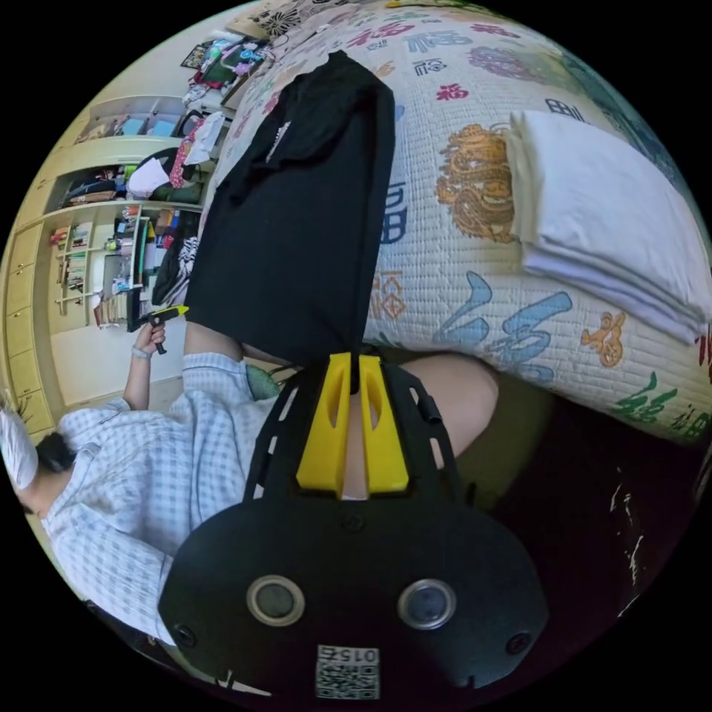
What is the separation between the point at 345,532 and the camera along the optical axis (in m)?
0.042

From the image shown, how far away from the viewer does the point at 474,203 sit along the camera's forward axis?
14.6 cm

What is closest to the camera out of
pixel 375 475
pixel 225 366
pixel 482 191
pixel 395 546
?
pixel 395 546

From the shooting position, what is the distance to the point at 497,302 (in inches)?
6.28

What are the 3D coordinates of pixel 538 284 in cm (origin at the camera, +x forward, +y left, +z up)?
(13.4, -15.6, 6.7)

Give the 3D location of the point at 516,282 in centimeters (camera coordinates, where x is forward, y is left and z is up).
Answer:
(14.4, -13.8, 7.0)

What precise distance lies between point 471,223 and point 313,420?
0.689ft

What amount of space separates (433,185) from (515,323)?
0.161m

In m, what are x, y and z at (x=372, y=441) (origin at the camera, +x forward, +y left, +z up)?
(0.071, -0.005, -0.028)

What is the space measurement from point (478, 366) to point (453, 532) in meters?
0.202

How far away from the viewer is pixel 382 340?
27.4cm

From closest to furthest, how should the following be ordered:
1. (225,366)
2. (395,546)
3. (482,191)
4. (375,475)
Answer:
1. (395,546)
2. (375,475)
3. (482,191)
4. (225,366)

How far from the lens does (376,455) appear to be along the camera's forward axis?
0.067 m

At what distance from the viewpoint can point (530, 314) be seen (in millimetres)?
145

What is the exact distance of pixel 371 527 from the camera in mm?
43

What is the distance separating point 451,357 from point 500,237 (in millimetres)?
133

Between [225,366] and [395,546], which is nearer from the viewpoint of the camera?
[395,546]

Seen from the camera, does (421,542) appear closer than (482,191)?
Yes

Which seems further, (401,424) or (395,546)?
(401,424)

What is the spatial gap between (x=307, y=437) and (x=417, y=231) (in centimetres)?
21.3

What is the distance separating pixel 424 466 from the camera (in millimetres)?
62

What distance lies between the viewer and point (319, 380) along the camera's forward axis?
9.7cm

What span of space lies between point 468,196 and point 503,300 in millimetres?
107
